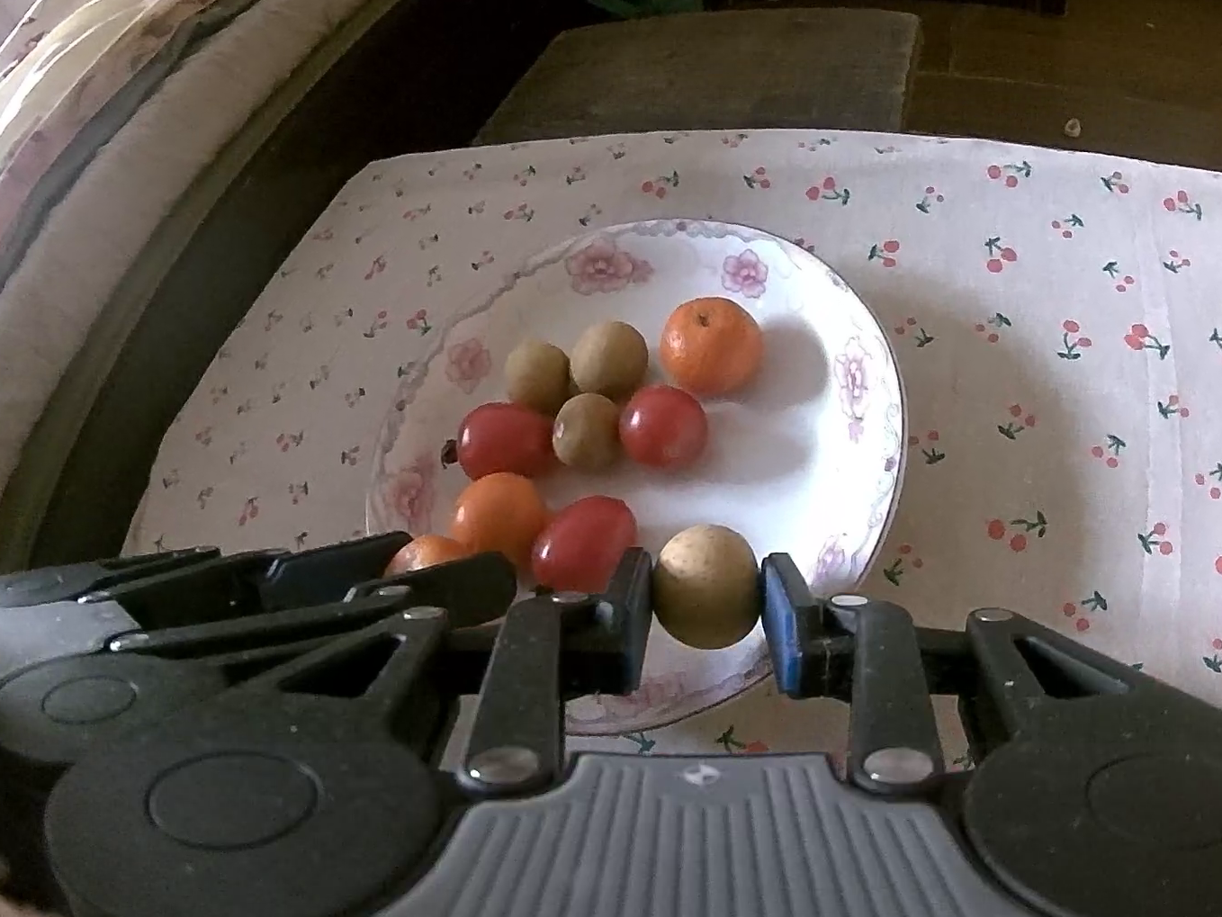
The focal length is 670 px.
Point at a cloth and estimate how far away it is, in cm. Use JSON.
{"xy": [1145, 417], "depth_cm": 19.5}
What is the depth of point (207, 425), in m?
0.32
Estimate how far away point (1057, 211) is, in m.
0.24
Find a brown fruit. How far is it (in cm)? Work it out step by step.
Location: (705, 588)
Edges: (703, 524), (709, 649)
Size in pixels = sqrt((709 - 703)^2 + (649 - 524)^2) = 125 px
Real size: about 2.7 cm
Distance = focal length * real size / size in pixels = 670 * 2.7 / 125 = 14.5 cm
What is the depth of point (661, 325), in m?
0.26
